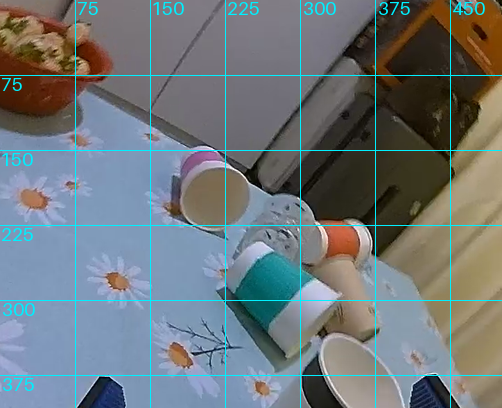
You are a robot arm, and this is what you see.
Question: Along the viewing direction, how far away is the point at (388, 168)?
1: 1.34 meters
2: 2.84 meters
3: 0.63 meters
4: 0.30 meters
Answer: 1: 1.34 meters

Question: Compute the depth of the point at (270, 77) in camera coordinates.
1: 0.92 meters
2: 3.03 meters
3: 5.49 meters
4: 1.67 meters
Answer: 4: 1.67 meters

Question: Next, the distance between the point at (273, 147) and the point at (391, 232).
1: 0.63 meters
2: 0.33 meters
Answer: 1: 0.63 meters

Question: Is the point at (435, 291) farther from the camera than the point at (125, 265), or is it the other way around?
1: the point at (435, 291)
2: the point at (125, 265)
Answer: 1: the point at (435, 291)

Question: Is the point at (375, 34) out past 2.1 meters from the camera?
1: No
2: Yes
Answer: 1: No

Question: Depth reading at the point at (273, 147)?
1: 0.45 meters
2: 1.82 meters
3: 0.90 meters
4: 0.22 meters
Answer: 2: 1.82 meters

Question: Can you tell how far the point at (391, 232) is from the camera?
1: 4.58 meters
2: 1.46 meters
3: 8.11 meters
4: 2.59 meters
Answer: 2: 1.46 meters

